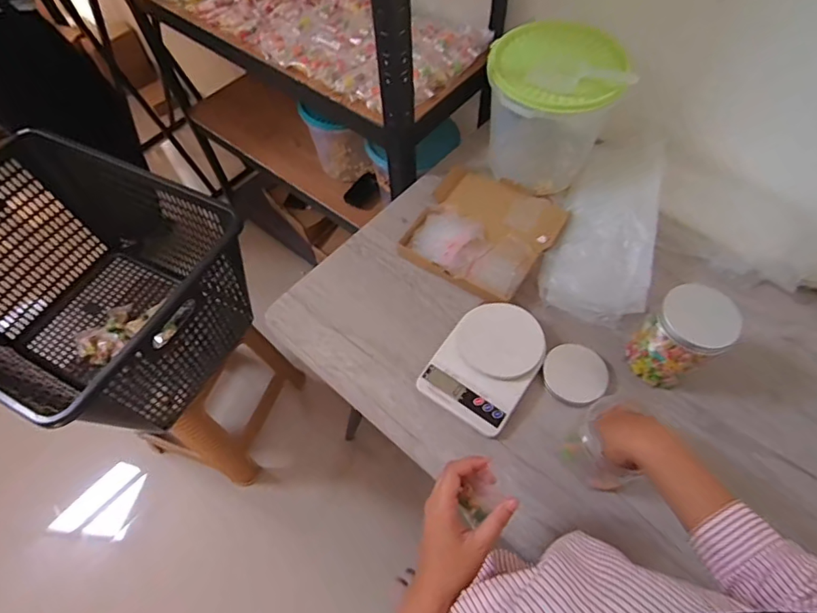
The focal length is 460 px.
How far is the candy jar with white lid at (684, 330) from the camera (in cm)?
59.2
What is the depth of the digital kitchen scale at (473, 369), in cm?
64.8
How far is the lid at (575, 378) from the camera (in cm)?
64.0
